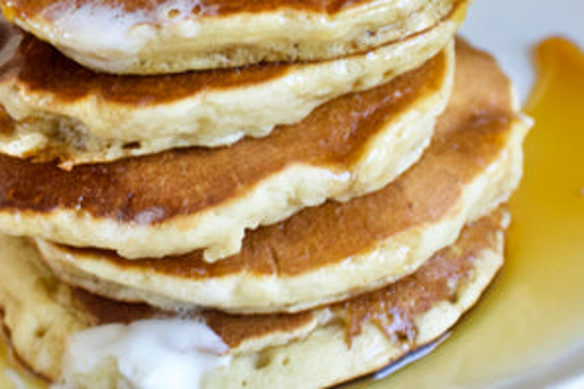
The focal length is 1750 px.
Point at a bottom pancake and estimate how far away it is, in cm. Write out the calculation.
Pixel: (227, 342)
Edge pixels: (14, 346), (482, 291)
Size in pixels = sqrt((482 - 14)^2 + (346 - 291)^2) = 471 px
Real size ≈ 9.3 cm
Depth = focal length * real size / size in pixels = 1750 * 9.3 / 471 = 34.6 cm
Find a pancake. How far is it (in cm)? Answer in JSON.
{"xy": [185, 175], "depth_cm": 33.7}
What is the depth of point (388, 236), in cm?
34.2
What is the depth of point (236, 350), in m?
0.342
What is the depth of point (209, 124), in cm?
33.5
